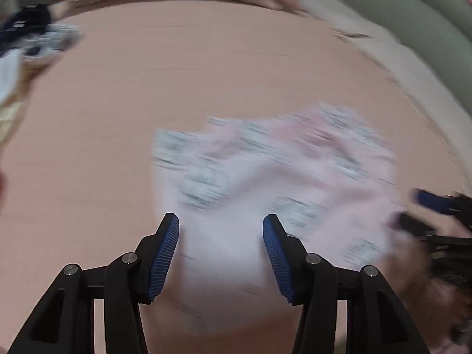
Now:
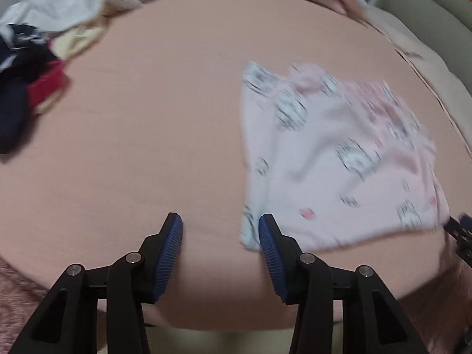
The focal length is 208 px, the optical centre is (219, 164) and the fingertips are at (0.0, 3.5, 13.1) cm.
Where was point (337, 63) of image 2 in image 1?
[268, 86]
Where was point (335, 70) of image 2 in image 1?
[263, 104]
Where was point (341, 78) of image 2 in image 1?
[269, 115]
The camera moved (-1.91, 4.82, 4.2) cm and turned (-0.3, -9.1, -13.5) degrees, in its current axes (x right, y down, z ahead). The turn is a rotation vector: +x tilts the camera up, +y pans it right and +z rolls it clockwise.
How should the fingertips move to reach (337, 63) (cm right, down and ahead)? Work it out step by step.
Same point in image 1: (268, 86)
Lens distortion: too large to triangulate
Estimated depth: about 20.7 cm
Right of the camera: about 14.7 cm
Down from the camera: about -12.6 cm
Offset = (right, down, depth) - fingertips = (14.7, -12.6, 20.7) - (0.0, 3.5, 13.1) = (14.7, -16.1, 7.6) cm
Between the fingers? no
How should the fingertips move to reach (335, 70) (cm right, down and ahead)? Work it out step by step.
Same point in image 1: (263, 104)
Lens distortion: too large to triangulate
Estimated depth: about 19.5 cm
Right of the camera: about 13.3 cm
Down from the camera: about -10.7 cm
Offset = (right, down, depth) - fingertips = (13.3, -10.7, 19.5) - (0.0, 3.5, 13.1) = (13.3, -14.2, 6.4) cm
Between the fingers? no
